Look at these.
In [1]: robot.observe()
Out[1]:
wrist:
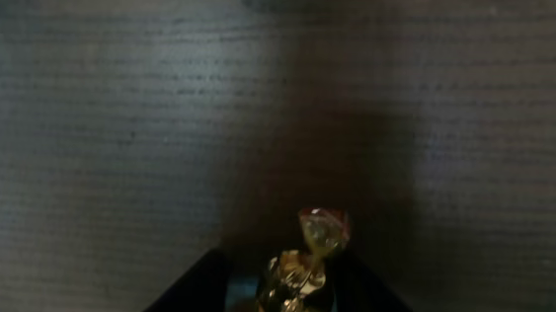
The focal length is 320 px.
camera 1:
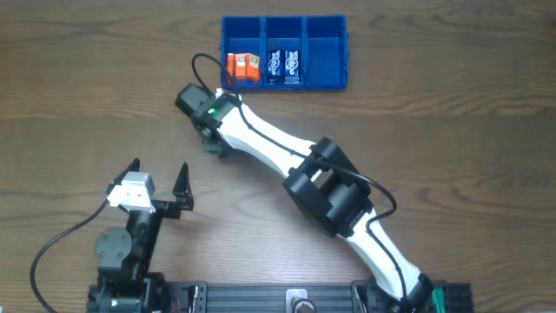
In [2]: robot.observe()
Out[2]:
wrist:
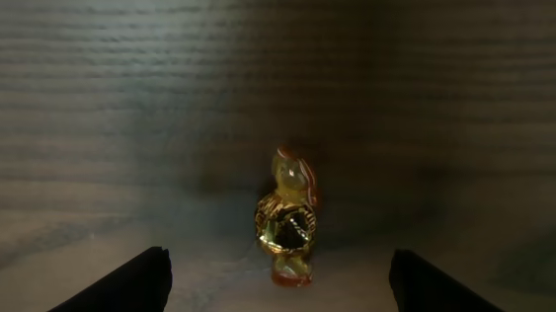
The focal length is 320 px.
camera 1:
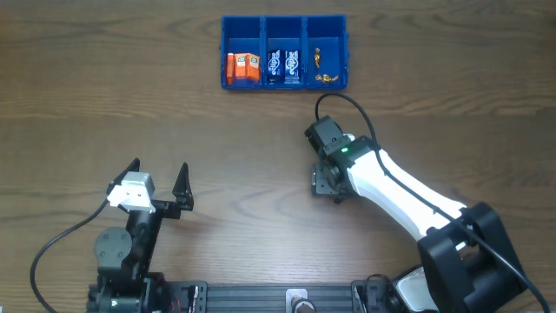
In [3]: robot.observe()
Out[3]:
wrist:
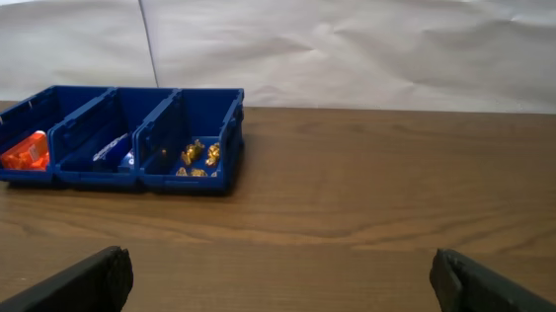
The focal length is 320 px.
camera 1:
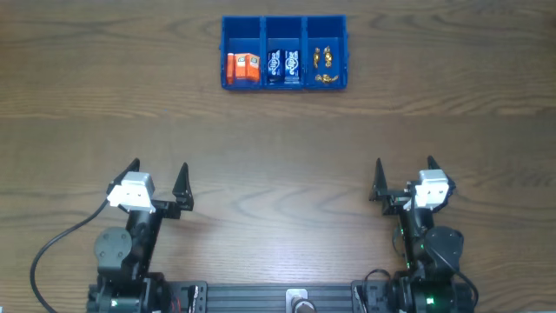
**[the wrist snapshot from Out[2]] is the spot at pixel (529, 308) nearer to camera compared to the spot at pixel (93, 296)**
No

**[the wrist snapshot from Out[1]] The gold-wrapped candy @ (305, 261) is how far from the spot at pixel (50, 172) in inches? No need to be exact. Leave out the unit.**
3

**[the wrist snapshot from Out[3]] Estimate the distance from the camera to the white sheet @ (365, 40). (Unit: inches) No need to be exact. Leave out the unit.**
21

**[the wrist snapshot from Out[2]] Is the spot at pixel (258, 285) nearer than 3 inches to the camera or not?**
No

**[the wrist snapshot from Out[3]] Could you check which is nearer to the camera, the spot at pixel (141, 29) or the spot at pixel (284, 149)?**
spot at pixel (284, 149)

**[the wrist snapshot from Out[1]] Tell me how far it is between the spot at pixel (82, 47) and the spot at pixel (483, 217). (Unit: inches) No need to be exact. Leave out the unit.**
5

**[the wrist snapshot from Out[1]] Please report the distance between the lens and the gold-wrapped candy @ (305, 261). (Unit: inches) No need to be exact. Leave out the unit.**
3

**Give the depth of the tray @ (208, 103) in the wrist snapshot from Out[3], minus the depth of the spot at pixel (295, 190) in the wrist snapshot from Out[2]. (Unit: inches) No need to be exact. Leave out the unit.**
15

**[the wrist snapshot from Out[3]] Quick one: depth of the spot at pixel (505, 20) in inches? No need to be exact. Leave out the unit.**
19

